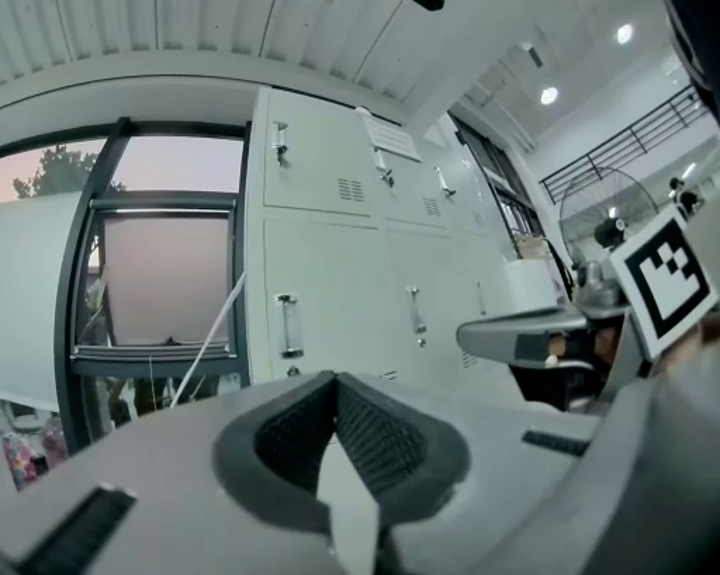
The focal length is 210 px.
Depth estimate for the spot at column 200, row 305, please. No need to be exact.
about 0.93 m
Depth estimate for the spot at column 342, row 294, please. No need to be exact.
about 0.41 m
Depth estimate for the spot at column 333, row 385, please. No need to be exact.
about 0.10 m
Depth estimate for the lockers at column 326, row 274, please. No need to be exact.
about 0.40 m
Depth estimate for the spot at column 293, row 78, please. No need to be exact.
about 0.97 m
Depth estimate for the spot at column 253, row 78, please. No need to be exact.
about 0.87 m
